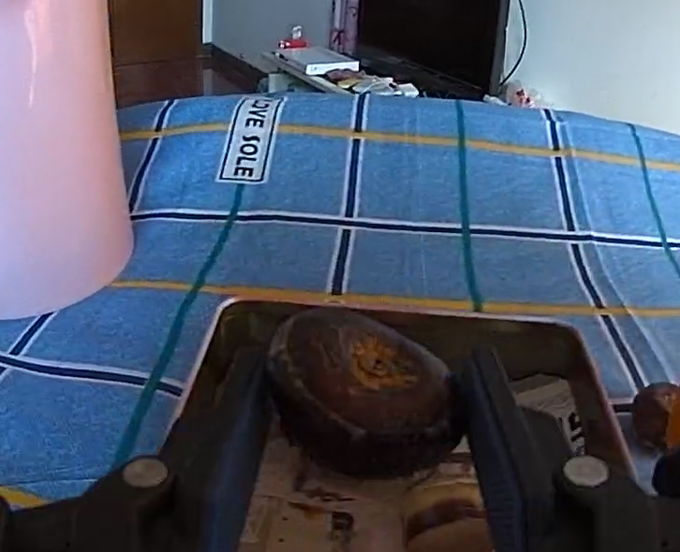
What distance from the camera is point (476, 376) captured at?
10.8cm

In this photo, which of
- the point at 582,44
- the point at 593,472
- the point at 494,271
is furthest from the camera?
the point at 582,44

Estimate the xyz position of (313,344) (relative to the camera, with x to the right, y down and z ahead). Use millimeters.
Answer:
(-5, 14, 112)

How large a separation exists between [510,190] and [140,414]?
0.293m

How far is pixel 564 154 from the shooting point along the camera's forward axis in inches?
16.26

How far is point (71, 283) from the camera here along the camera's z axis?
0.292m

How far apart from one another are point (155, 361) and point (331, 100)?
10.19 inches

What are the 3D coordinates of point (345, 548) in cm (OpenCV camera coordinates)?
(0.1, 9.6, 18.6)

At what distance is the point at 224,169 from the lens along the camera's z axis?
0.399 metres

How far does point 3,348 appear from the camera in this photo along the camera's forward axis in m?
0.254

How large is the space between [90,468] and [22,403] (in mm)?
52

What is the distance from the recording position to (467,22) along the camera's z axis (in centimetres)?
158.6

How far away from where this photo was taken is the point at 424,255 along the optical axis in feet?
1.163

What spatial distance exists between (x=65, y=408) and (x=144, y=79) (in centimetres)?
394.5

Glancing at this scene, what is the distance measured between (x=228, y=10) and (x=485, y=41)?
284.4cm

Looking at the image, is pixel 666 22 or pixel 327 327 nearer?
pixel 327 327

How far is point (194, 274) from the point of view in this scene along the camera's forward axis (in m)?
0.327

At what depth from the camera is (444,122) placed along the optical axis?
0.423 meters

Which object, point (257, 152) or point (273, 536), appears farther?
point (257, 152)

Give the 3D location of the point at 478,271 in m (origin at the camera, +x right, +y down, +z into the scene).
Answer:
(0.085, -0.002, 0.346)

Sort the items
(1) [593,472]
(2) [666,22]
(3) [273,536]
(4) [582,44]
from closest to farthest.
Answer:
1. (1) [593,472]
2. (3) [273,536]
3. (2) [666,22]
4. (4) [582,44]

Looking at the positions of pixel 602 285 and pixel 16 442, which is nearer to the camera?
pixel 16 442

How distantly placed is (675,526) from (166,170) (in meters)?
0.392
